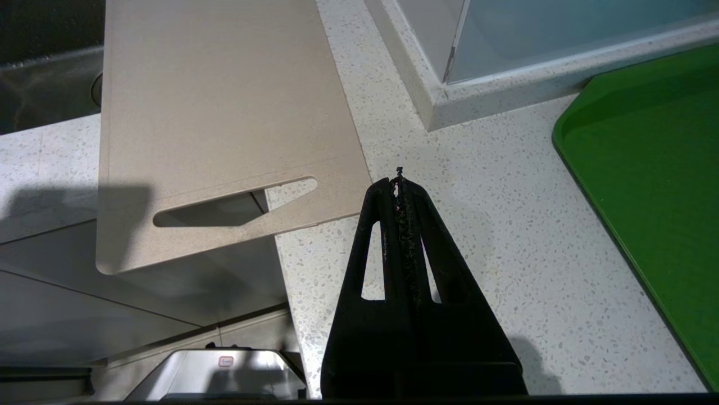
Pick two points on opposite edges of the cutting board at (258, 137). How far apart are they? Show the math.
Actual size ≈ 25.1 cm
Edge pixels: (100, 137), (358, 137)
Apparent size = 358 − 100 = 258 px
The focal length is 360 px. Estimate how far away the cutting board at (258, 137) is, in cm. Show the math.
Distance from the camera = focal length × actual size ÷ apparent size = 360 × 25.1 ÷ 258 = 35.0 cm
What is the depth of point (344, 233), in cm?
31.1
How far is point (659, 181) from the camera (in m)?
0.332
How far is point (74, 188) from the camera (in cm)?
34.3
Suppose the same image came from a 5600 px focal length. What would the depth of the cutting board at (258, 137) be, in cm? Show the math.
Distance from the camera = focal length × actual size ÷ apparent size = 5600 × 25.1 ÷ 258 = 544.8 cm
